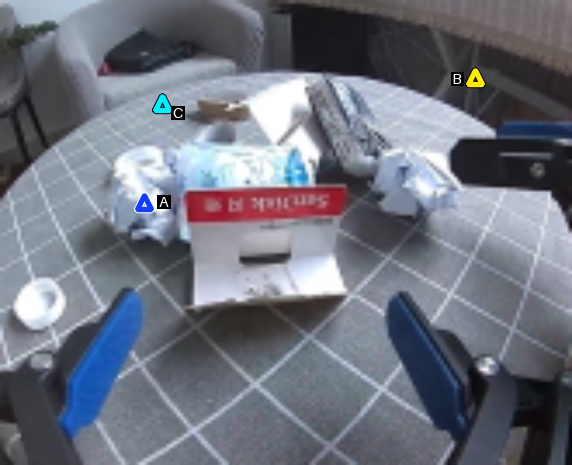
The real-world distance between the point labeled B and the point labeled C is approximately 42.4 inches.
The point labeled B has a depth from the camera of 37.5 inches.
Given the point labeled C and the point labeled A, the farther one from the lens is the point labeled C.
